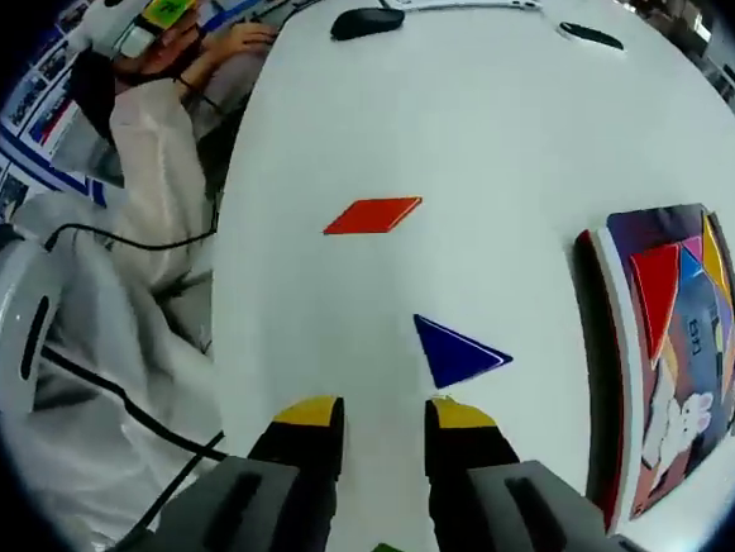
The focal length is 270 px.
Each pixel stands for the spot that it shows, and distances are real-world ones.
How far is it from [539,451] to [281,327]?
6.84 inches

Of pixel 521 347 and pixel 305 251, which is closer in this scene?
pixel 521 347

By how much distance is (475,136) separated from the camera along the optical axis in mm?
159

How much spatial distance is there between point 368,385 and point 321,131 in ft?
0.645

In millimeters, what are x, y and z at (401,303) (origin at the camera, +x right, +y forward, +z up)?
(19, 145, -15)

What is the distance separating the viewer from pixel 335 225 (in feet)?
0.557

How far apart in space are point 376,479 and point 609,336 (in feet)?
0.525

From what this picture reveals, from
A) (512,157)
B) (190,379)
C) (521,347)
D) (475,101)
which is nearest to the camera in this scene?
(521,347)

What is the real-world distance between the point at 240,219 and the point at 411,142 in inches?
5.74

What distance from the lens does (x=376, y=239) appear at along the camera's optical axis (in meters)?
0.159

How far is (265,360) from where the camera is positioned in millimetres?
160

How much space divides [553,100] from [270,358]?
11.83 inches

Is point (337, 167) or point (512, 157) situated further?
point (337, 167)

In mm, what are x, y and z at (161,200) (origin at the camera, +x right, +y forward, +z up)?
(-249, 240, 89)

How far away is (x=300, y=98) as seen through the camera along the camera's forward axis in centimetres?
22.6

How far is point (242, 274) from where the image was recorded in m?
0.183

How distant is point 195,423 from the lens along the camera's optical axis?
20.3 centimetres

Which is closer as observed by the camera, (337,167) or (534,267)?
(534,267)

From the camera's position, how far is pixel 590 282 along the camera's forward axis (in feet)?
0.379

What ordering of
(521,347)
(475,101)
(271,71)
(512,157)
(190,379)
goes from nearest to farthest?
(521,347) → (512,157) → (475,101) → (190,379) → (271,71)

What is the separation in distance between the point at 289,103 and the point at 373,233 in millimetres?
190

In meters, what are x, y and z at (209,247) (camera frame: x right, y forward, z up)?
(-0.208, 0.305, 0.037)

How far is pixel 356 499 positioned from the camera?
0.121m
